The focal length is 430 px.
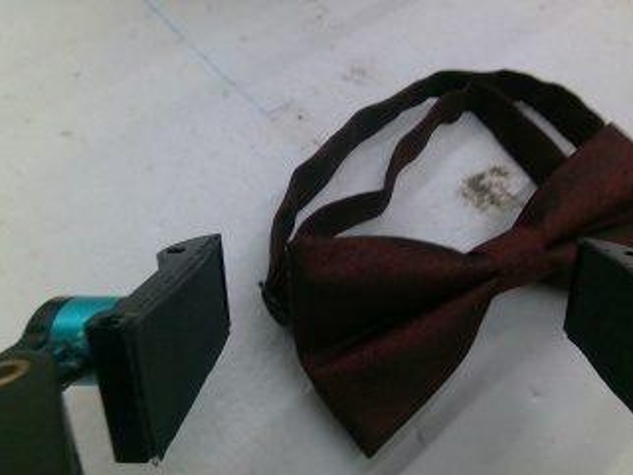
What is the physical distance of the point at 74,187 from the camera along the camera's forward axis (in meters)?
0.153

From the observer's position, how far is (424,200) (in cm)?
14.7

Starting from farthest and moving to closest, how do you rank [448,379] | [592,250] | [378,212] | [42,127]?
1. [42,127]
2. [378,212]
3. [448,379]
4. [592,250]

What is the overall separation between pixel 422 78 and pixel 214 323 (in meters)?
0.128

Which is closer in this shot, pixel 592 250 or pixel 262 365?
pixel 592 250

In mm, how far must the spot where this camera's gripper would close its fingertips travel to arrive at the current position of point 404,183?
48

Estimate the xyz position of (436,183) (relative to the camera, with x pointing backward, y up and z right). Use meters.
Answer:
(-0.150, 0.019, 0.043)

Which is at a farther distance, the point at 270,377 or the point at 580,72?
the point at 580,72

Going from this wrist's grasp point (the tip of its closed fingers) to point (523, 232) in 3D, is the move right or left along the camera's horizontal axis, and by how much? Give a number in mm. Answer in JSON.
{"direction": "right", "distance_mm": 38}

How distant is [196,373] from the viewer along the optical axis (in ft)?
0.277

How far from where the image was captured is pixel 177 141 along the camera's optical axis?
16.2 centimetres

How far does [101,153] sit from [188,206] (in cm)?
4.1

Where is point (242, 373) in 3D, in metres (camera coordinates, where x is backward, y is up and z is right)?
(-0.121, -0.038, -0.020)

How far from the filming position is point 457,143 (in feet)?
0.521

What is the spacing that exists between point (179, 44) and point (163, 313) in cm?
15.2

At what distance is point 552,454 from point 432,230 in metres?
0.072

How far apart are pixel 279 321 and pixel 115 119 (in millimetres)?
103

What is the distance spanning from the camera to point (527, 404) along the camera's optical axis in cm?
11.4

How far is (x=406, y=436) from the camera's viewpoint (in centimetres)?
10.5

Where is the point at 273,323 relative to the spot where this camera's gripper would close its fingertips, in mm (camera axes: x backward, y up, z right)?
(-15, -18, -32)

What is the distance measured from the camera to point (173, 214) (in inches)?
5.78

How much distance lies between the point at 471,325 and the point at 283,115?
0.107 meters

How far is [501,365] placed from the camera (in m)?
0.119

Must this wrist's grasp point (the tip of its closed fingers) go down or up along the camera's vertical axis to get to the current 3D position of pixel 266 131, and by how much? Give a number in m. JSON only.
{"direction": "up", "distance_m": 0.047}

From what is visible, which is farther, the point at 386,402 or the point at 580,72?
the point at 580,72

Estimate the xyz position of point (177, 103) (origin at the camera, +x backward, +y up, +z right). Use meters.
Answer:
(-0.171, 0.052, -0.053)

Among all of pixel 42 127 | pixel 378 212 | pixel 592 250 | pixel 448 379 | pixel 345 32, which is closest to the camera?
pixel 592 250
